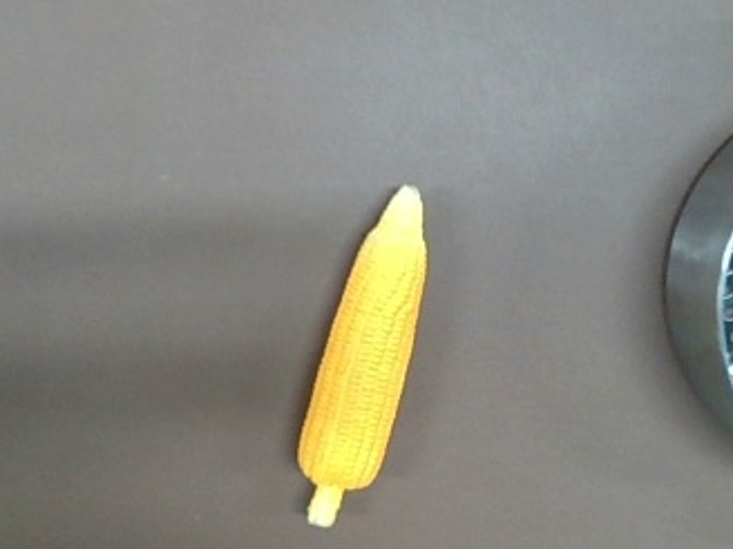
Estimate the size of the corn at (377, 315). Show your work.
Physical span ≈ 21.4 cm
Opposite edges: (321, 524), (412, 188)
Apparent span = √((412 − 321)² + (524 − 188)²) = 348 px
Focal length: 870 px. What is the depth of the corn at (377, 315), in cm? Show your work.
Distance = focal length × physical span ÷ apparent span = 870 × 21.4 ÷ 348 = 53.5 cm
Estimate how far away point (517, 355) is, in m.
0.532
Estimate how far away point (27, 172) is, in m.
0.522
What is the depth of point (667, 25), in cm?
49.9
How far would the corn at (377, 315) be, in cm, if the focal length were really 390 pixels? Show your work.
Distance = focal length × physical span ÷ apparent span = 390 × 21.4 ÷ 348 = 24.0 cm
